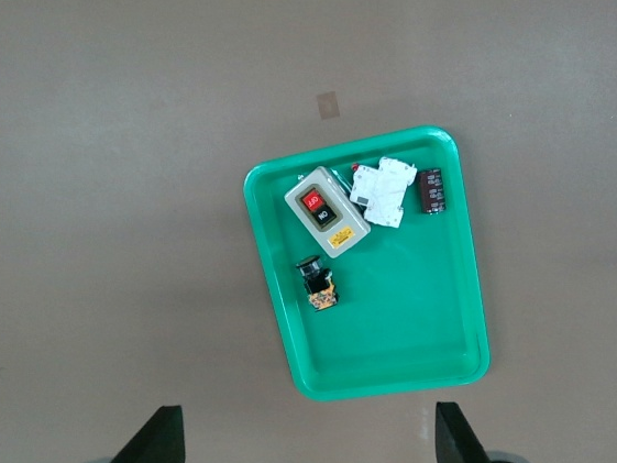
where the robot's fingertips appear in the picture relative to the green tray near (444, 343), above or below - Below.
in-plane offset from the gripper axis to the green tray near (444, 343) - 151 millimeters right, then 98 millimeters down.
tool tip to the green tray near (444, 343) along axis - 397 millimeters.
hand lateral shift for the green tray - 151 millimeters right.
